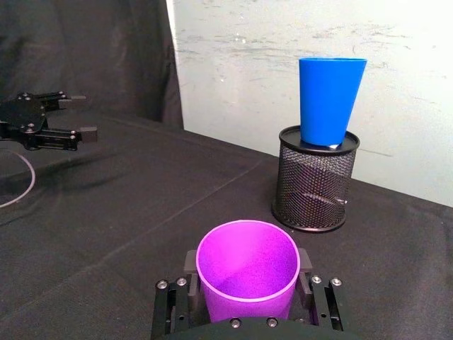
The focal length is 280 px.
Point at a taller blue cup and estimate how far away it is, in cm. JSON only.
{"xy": [329, 81], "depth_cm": 25.2}
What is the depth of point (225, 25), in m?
0.814
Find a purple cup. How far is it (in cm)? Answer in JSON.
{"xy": [248, 258], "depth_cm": 17.2}
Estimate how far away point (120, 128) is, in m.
0.669
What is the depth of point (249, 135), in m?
0.898
